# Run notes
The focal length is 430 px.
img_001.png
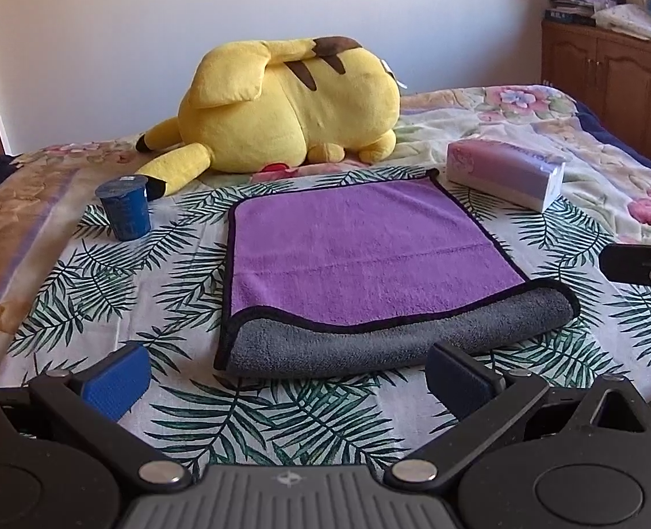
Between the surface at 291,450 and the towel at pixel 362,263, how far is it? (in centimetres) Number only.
21.1
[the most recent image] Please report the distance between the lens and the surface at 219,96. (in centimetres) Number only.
58.3
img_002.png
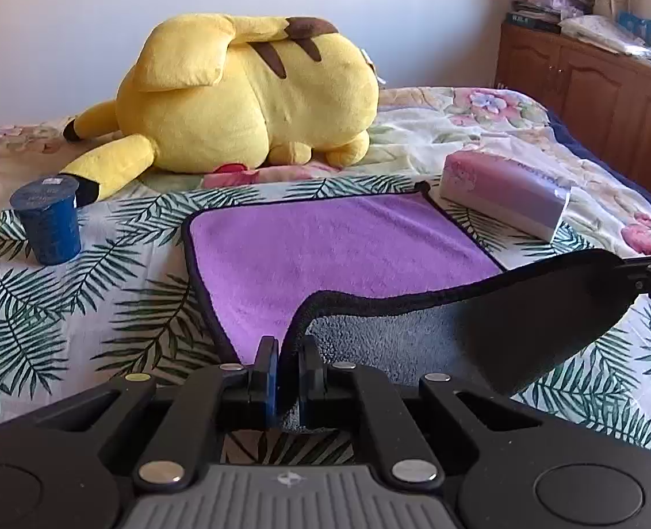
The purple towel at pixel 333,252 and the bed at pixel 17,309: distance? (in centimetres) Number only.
27.8
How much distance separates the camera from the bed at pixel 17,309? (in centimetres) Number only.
28.0
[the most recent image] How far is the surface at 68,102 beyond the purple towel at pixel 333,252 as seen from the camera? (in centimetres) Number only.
88.4
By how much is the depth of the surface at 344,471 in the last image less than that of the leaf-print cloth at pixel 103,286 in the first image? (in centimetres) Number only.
34.0
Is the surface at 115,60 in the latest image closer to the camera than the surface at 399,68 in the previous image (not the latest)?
yes
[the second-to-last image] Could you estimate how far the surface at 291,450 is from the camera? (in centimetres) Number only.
24.5
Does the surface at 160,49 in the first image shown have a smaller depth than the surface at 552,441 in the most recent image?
no
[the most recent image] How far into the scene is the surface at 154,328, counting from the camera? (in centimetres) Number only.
28.6
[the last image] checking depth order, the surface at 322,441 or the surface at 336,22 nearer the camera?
surface at 322,441
